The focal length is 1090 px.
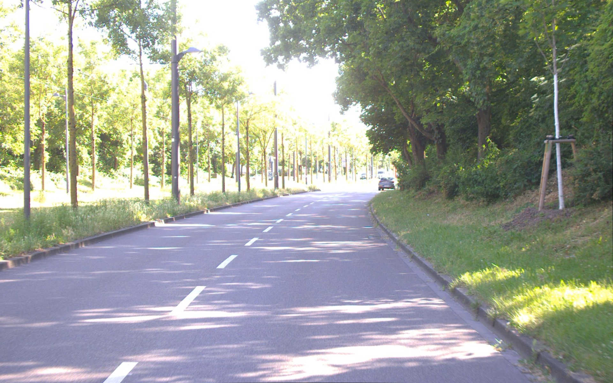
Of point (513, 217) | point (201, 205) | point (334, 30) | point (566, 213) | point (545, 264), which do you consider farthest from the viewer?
point (201, 205)

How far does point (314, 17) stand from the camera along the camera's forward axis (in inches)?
1519

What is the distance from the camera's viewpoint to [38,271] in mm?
16949

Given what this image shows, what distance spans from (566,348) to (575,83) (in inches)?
531

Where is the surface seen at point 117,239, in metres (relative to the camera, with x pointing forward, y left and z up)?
(25.31, 4.33, -1.20)

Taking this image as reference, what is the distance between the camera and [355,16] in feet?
117

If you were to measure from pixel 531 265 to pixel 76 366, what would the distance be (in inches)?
293

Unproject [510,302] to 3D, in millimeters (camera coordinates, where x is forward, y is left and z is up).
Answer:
(11141, -2102, -1158)

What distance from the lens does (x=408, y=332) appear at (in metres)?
10.8

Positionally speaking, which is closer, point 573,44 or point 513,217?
point 573,44

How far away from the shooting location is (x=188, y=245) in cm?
2320

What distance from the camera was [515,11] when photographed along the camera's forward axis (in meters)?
23.0

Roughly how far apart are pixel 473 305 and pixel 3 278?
7.09 meters

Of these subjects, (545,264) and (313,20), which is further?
(313,20)

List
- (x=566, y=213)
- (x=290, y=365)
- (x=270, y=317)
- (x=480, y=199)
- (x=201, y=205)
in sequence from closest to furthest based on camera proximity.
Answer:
(x=290, y=365) → (x=270, y=317) → (x=566, y=213) → (x=480, y=199) → (x=201, y=205)

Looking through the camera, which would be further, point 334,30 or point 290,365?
point 334,30

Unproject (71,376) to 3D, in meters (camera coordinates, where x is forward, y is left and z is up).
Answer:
(8.31, 1.77, -1.43)

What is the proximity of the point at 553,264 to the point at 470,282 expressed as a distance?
1443 millimetres

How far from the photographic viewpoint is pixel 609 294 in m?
11.3

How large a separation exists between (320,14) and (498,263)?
24.5 meters

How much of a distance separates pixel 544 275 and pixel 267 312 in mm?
3200

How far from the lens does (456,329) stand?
11162mm

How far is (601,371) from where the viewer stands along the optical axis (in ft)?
24.6
